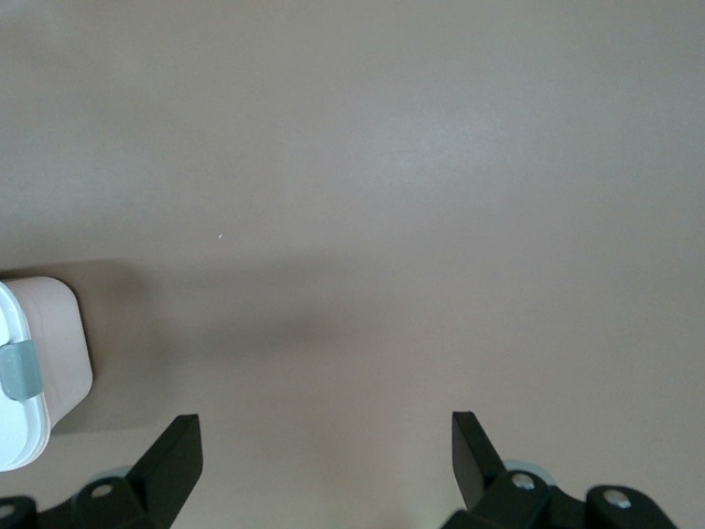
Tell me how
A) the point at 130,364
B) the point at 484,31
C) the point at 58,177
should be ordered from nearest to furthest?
the point at 484,31 → the point at 58,177 → the point at 130,364

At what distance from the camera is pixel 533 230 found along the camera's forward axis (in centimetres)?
59.7

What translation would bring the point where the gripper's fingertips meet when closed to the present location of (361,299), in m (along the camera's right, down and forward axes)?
(0.021, -0.012, 0.453)

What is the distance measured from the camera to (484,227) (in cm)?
59.7

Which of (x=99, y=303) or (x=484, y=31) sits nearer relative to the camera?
(x=484, y=31)

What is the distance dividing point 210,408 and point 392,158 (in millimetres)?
460

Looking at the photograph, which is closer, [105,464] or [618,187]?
[618,187]

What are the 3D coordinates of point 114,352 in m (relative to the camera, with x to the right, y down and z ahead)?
(-0.363, 0.129, 0.637)

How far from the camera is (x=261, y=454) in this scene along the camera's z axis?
66.2 cm

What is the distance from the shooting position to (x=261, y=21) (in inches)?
21.84

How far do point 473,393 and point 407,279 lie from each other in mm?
204

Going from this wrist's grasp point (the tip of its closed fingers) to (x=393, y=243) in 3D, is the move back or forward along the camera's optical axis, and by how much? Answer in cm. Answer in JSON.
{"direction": "forward", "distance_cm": 43.9}

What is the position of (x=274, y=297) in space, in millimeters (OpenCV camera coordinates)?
(-116, 45, 619)

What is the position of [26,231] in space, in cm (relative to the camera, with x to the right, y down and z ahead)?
(-47.2, -4.9, 60.7)

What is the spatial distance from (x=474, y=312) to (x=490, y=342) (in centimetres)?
5.2

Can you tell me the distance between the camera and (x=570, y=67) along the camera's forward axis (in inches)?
22.02

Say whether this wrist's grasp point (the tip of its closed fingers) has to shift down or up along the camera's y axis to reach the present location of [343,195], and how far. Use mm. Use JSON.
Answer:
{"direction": "up", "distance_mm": 158}

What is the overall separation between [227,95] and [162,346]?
0.375 metres

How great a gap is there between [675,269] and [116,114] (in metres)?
0.813

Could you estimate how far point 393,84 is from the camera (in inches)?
22.29

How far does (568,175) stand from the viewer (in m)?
0.583

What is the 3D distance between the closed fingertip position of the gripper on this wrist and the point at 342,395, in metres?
0.498

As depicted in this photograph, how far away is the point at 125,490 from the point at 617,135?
66.6 cm

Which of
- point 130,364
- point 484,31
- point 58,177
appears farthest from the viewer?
point 130,364

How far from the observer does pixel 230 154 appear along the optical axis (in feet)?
1.920

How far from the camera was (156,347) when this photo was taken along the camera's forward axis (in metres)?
0.635

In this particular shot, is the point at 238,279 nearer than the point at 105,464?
Yes
